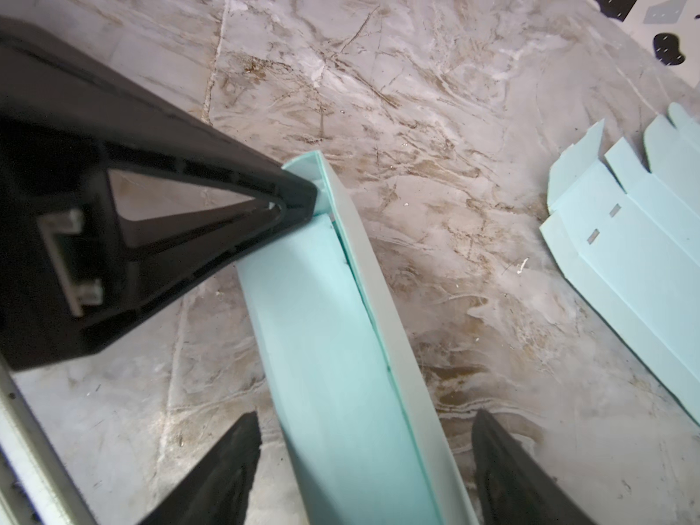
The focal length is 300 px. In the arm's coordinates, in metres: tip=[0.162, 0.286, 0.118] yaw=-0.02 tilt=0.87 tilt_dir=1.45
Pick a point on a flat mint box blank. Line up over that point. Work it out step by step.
Flat mint box blank: pixel (680, 272)
Where the gripper would land: (343, 408)
Gap right in the image ≈ 0.316 m
Gap up in the image ≈ 0.103 m
Image right, in the arm's axes = (cos(yaw), sin(yaw)) = (cos(-0.02), sin(-0.02)) = (1.000, -0.020)
Image up, in the arm's axes = (-sin(yaw), cos(yaw)) = (0.020, 1.000)
Move = gap right × image right + gap up × image up = 0.316 × (1.000, -0.020) + 0.103 × (0.020, 1.000) = (0.318, 0.097) m
Goal = tip + move = (0.162, 0.286) + (0.318, 0.097) = (0.480, 0.383) m
Length of the move = √(0.318² + 0.097²) = 0.332 m
Lined up already (within 0.02 m)? 0.332 ≥ 0.02, so no
